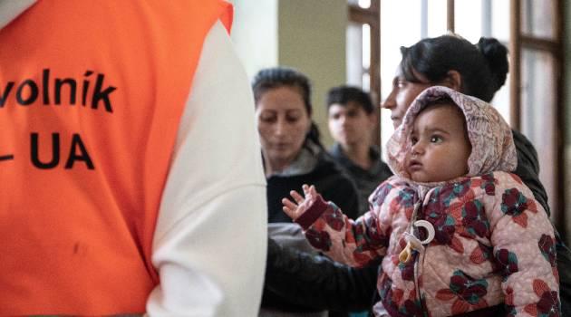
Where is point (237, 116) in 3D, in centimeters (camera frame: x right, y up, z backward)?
(-7, 6, -82)

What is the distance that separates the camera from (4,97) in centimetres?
80

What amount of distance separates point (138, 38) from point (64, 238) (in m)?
0.28

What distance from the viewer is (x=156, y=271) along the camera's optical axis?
0.81 metres

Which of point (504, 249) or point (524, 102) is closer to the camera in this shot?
point (504, 249)

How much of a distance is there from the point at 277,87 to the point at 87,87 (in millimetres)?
1473

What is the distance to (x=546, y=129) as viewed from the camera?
7.78 m

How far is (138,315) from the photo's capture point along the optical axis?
0.80 m

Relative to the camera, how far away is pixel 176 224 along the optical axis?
30.5 inches

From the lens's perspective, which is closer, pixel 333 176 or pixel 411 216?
pixel 411 216

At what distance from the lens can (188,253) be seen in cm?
76

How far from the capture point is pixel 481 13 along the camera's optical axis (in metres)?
7.04

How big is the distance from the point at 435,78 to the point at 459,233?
0.48 metres

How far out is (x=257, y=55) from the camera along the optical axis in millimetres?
4422

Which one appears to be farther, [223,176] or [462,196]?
[462,196]

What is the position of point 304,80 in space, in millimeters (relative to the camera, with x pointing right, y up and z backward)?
(72, 302, -2355)

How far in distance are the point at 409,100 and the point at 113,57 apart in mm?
942

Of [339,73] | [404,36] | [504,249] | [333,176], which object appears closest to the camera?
[504,249]

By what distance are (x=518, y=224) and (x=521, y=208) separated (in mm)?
41

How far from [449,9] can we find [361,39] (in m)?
1.42

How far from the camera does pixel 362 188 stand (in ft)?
12.2

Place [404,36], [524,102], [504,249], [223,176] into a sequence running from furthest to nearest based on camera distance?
1. [524,102]
2. [404,36]
3. [504,249]
4. [223,176]

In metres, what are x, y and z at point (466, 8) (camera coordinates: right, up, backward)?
(2.00, 1.66, -6.75)
